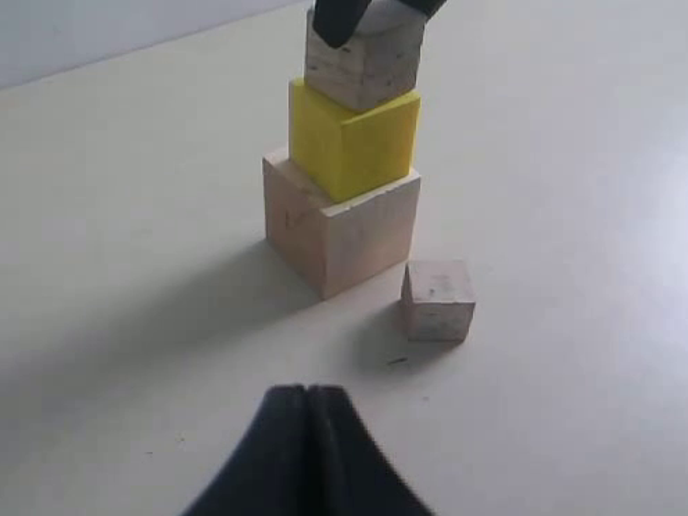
[INFO] point-to-point distance point (226, 251)–point (649, 111) (metres): 0.444
[INFO] depth reading for point (233, 511) (metres): 0.077
[INFO] point (332, 2) to point (22, 354) dist (metres): 0.297
